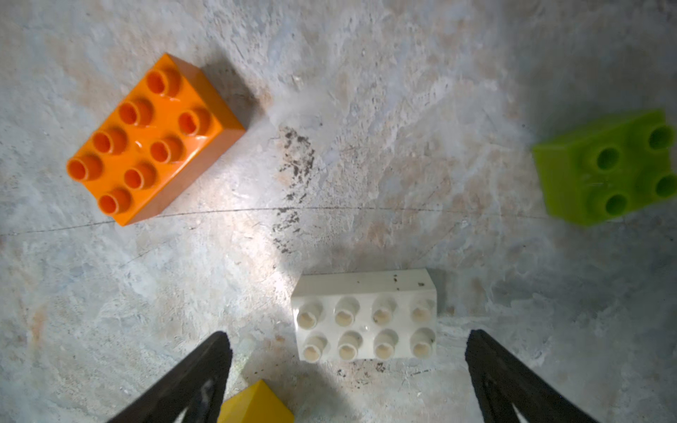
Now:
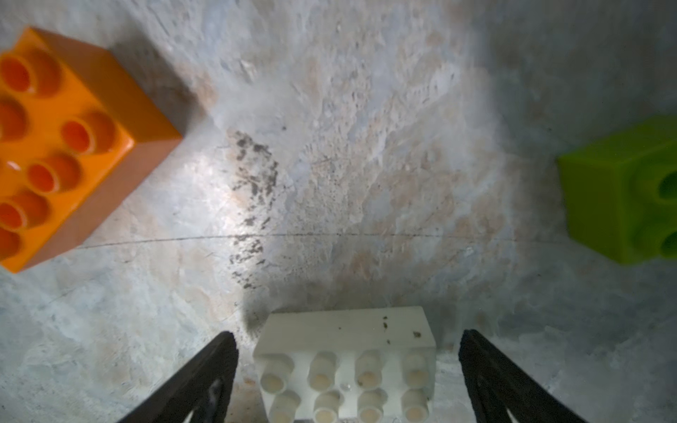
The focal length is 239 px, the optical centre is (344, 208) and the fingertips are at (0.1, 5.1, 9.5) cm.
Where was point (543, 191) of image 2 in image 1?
[522, 174]
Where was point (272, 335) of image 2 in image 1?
[305, 285]
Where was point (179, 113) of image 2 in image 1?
[245, 113]
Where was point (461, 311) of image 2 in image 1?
[459, 277]
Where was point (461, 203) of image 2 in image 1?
[456, 183]
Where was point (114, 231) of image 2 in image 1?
[186, 203]
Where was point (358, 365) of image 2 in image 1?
[374, 307]
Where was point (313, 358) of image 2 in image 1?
[338, 301]
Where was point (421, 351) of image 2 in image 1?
[424, 295]
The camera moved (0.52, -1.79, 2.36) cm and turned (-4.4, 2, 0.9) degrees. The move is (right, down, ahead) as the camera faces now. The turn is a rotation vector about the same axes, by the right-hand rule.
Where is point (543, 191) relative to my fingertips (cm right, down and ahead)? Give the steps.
Same point in image 1: (522, 174)
Lens distortion: small
Without the rotation = (522, 174) rotated by (4.4, -2, -0.9) degrees = (511, 153)
Shift in y = 153 - 191 = -38 px
Pixels from centre = 153 - 208 = -55 px
Depth = (focal length · move down - pixels from centre · move ahead) / shift = (239 · (-1.79) - (-55) · 2.36) / (-38) = (-427.81 - (-129.8)) / (-38) = -298.01 / (-38) = 7.8 cm
Right of the camera = (x - centre x) · depth / focal length = (543 - 344) · 7.8 / 239 = 6.5 cm
Down from the camera = (y - centre y) · depth / focal length = (191 - 208) · 7.8 / 239 = -0.6 cm
From the fingertips = (right, down, depth) - fingertips = (6.5, -0.6, 7.8) - (0.1, 5.1, 9.5) = (6.4, -5.7, -1.7) cm
Between the fingers? no
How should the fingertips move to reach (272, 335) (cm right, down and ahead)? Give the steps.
Same point in image 1: (305, 285)
Lens distortion: small
Without the rotation = (305, 285) rotated by (4.4, -2, -0.9) degrees = (298, 266)
Shift in y = 266 - 335 = -69 px
Pixels from centre = 266 - 208 = 58 px
Depth = (focal length · move down - pixels from centre · move ahead) / shift = (239 · (-1.79) - 58 · 2.36) / (-69) = (-427.81 - 136.88) / (-69) = -564.69 / (-69) = 8.2 cm
Right of the camera ≈ -2.5 cm
Down from the camera ≈ 4.1 cm
From the fingertips = (right, down, depth) - fingertips = (-2.5, 4.1, 8.2) - (0.1, 5.1, 9.5) = (-2.6, -1.0, -1.3) cm
Between the fingers? maybe
